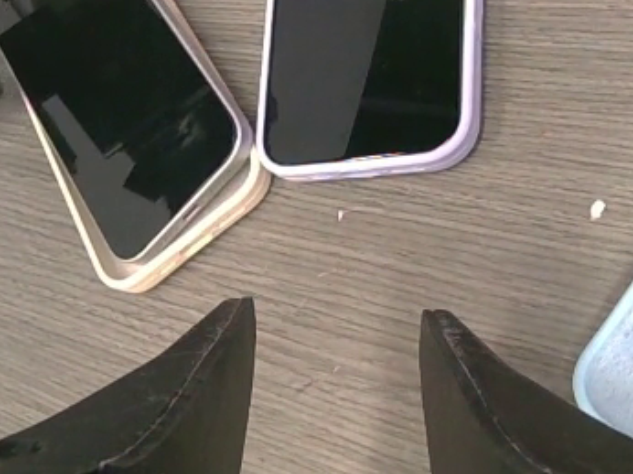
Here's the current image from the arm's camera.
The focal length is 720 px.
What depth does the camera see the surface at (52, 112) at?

roughly 286 millimetres

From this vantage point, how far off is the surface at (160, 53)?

roughly 262 millimetres

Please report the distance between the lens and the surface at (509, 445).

roughly 77 millimetres

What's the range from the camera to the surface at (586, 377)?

roughly 183 millimetres

